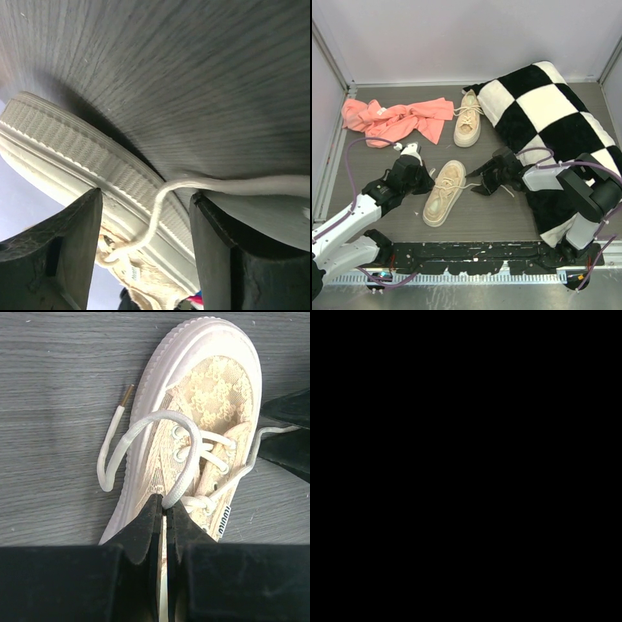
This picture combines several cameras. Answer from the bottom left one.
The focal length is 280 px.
Query: How far off is pixel column 144, row 523 from whoever took this picture?
Result: Approximately 102 millimeters
Query: depth from camera for pixel column 34, row 473
Result: Approximately 205 millimeters
Query: Give me the range from the camera to pixel column 125, row 413.
Result: Approximately 221 millimeters
